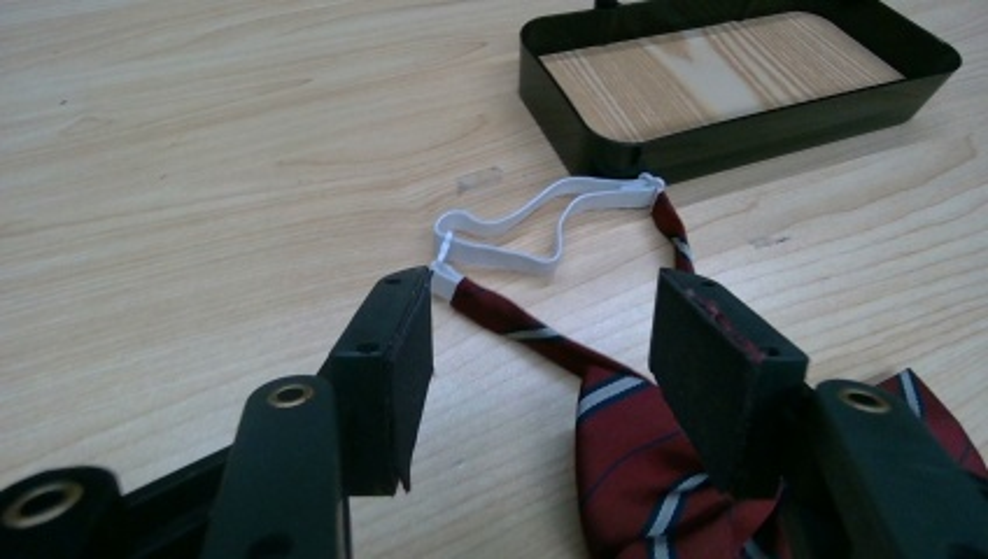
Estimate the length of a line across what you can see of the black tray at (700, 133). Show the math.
Actual span ≈ 19.8 cm
Opposite edges: (520, 92), (935, 92)
Span in the image = 935 − 520 = 415 px
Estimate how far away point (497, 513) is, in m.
0.148
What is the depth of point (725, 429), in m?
0.076
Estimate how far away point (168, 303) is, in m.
0.182
